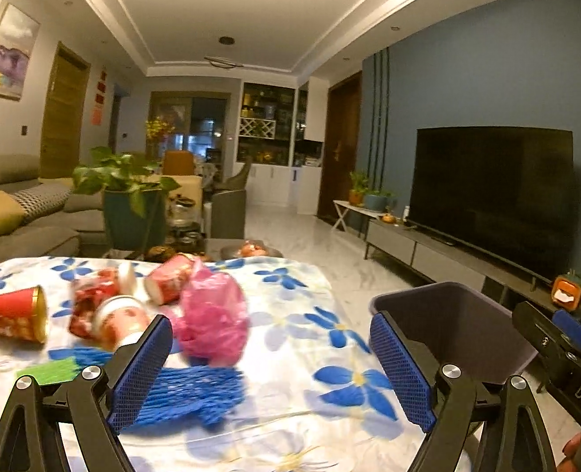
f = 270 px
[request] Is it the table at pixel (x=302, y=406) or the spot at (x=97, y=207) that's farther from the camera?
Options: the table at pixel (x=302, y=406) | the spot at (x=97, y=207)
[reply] the spot at (x=97, y=207)
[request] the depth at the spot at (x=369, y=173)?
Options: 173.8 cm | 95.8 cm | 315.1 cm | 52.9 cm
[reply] 315.1 cm
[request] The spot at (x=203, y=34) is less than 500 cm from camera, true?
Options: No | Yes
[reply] Yes
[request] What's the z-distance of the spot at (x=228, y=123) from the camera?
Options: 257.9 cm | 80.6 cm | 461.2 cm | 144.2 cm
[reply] 461.2 cm
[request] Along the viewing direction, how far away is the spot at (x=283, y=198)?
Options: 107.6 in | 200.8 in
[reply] 200.8 in
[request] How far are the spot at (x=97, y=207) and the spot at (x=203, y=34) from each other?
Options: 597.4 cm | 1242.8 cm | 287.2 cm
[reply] 287.2 cm
